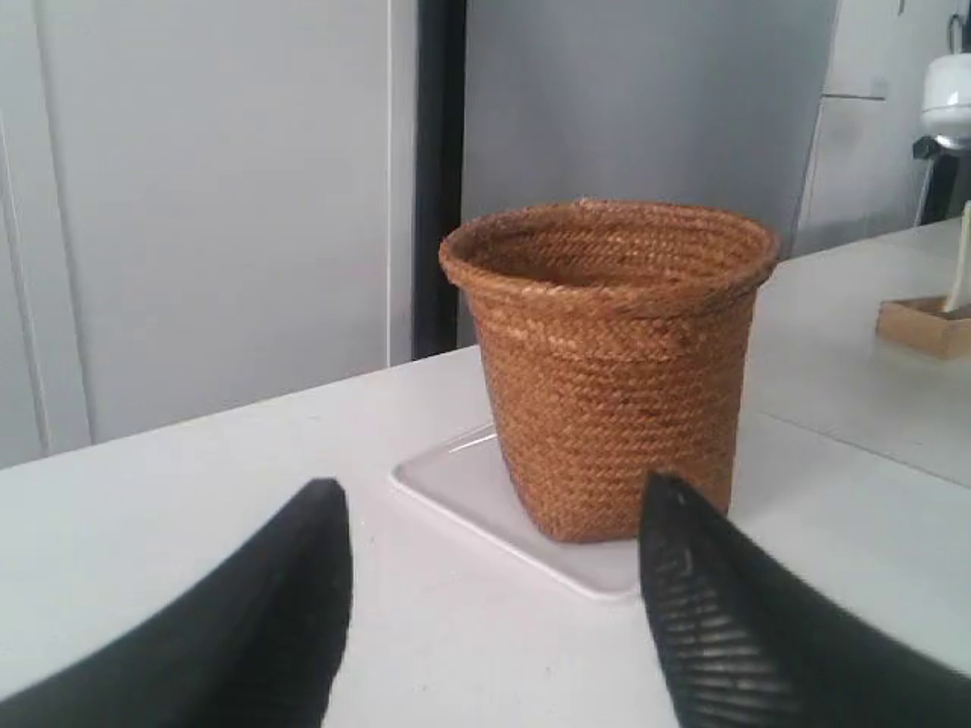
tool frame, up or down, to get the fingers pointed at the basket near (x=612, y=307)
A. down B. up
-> A
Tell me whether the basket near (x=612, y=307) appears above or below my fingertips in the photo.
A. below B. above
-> B
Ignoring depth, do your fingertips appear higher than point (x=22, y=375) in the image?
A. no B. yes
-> A
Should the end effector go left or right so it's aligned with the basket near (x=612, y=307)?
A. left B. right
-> B
